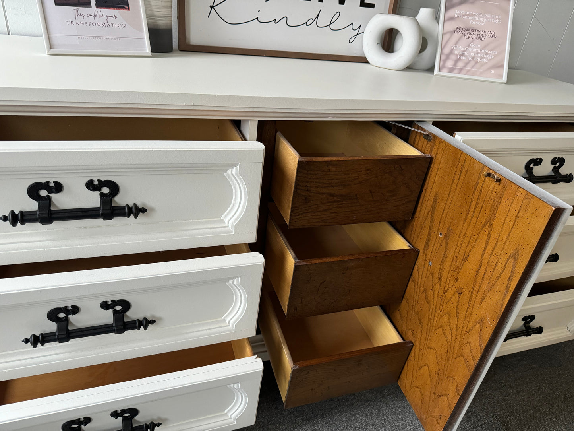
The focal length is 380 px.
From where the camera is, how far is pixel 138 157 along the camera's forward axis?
1.75 ft

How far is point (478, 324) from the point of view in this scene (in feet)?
2.04

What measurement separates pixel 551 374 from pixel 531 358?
65 mm

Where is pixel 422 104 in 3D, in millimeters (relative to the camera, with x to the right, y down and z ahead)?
(249, -203, 696)

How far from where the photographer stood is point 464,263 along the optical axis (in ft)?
2.13

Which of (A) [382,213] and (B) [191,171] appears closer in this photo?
(B) [191,171]

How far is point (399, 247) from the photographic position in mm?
845

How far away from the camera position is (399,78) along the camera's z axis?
2.86 feet

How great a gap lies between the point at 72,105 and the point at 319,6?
2.20ft

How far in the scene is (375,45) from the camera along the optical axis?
952 mm

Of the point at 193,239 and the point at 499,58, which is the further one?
the point at 499,58

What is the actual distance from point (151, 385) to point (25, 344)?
21 centimetres

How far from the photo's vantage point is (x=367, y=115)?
2.24 ft

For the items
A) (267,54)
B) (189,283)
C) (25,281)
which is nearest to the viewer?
(25,281)

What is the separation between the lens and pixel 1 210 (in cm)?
53

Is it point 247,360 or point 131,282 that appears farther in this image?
point 247,360

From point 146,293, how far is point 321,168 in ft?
1.16

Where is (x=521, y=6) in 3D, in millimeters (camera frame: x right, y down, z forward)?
(713, -633, 1156)

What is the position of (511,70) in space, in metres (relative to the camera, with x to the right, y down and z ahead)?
(0.70, -0.45, 1.19)

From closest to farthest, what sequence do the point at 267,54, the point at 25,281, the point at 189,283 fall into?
the point at 25,281
the point at 189,283
the point at 267,54

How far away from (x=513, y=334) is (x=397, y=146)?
1.87 feet

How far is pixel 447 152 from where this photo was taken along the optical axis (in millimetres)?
666

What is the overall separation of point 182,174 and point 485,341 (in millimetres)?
546
